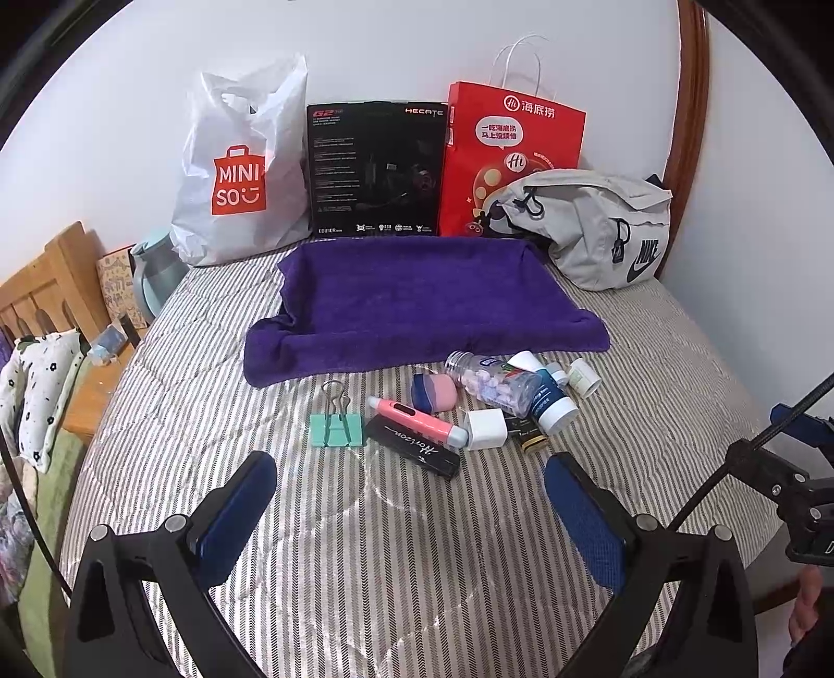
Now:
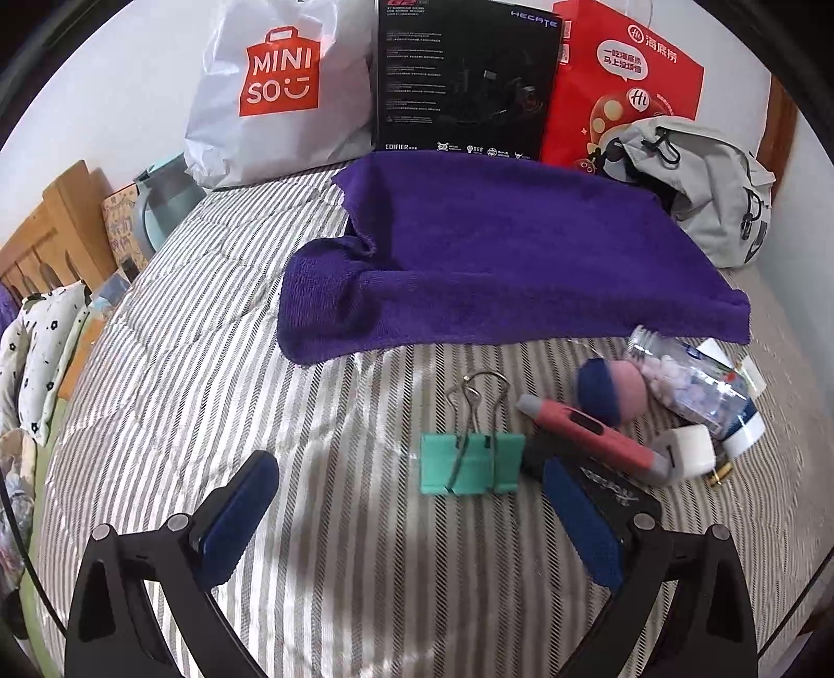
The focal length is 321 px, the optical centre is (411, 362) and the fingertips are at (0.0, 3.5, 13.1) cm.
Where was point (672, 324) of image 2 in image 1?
[518, 344]
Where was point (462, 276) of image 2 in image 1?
[338, 335]
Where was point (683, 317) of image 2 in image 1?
[528, 338]
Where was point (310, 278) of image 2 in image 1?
[258, 342]
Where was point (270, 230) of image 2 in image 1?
[238, 304]
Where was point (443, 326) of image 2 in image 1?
[333, 363]
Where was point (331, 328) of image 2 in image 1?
[271, 369]
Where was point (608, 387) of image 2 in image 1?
[423, 390]
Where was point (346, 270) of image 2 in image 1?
[277, 337]
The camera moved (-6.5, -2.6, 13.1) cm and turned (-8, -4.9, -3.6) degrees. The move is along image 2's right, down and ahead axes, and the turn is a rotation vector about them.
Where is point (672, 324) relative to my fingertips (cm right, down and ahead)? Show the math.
Match in image 1: (518, 344)
Lens distortion: too large to triangulate
Depth by eye: about 17.0 cm
Right of the camera: about 18.4 cm
Down from the camera: about -2.7 cm
Offset = (right, down, depth) - fingertips = (18.4, -2.7, 17.0) - (0.0, 3.5, 13.1) = (18.4, -6.2, 3.9) cm
Would the fingertips close on that exact spot? no
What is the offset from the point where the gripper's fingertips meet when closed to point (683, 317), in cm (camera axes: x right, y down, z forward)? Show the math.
Match in image 1: (528, 338)
Lens distortion: too large to triangulate
Depth by eye: about 16.3 cm
Right of the camera: about 19.1 cm
Down from the camera: about -3.1 cm
Offset = (right, down, depth) - fingertips = (19.1, -3.1, 16.3) - (0.0, 3.5, 13.1) = (19.1, -6.6, 3.2) cm
Would the fingertips close on that exact spot? no
